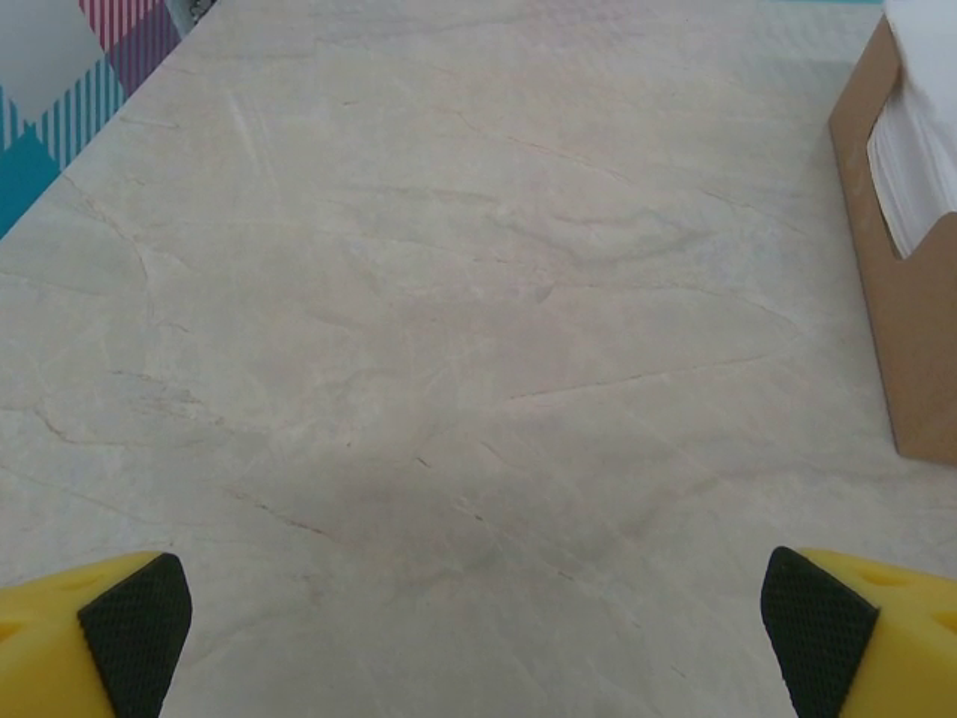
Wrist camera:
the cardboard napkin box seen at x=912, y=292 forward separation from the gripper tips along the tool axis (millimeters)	123
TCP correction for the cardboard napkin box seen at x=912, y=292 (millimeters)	right by 153, up by 5
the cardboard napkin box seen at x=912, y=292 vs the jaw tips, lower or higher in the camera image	higher
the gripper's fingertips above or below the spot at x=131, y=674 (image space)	above
